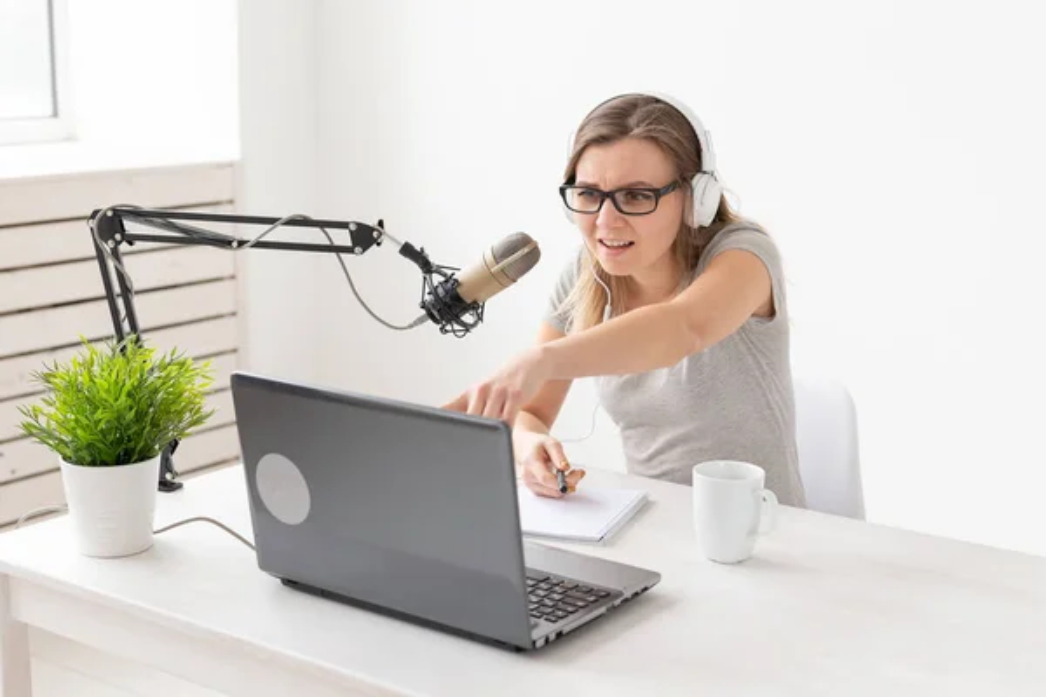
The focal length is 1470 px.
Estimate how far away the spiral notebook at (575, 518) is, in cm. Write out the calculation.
Edge pixels: (518, 503), (647, 503)
Actual size across the line of sight ~ 16.5 cm
Size in pixels = 647 - 518 = 129 px
Depth = focal length * actual size / size in pixels = 1470 * 16.5 / 129 = 188.0 cm
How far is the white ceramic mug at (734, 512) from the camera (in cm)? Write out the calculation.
Edge pixels: (733, 460), (733, 564)
Actual size across the line of sight ~ 12.1 cm
Size in pixels = 564 - 460 = 104 px
Depth = focal length * actual size / size in pixels = 1470 * 12.1 / 104 = 171.0 cm
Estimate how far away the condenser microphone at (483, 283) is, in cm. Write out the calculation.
Edge pixels: (528, 234), (438, 327)
Actual size across the line of sight ~ 14.8 cm
Size in pixels = sqrt((528 - 438)**2 + (327 - 234)**2) = 129 px
Depth = focal length * actual size / size in pixels = 1470 * 14.8 / 129 = 168.7 cm
